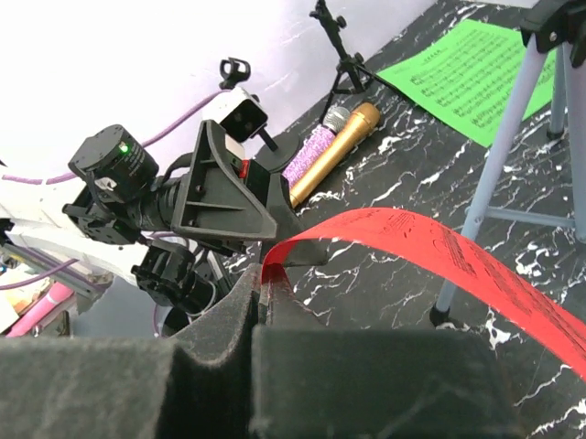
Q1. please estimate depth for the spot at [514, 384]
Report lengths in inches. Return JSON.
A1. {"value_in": 15.0}

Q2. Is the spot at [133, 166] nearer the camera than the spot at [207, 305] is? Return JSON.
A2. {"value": true}

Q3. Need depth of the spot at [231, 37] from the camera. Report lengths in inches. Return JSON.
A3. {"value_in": 30.0}

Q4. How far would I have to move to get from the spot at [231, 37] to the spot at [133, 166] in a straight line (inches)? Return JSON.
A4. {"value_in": 19.7}

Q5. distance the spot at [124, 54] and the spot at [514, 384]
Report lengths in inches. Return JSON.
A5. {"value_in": 29.7}

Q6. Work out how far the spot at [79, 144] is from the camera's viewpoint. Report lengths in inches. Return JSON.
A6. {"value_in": 29.0}

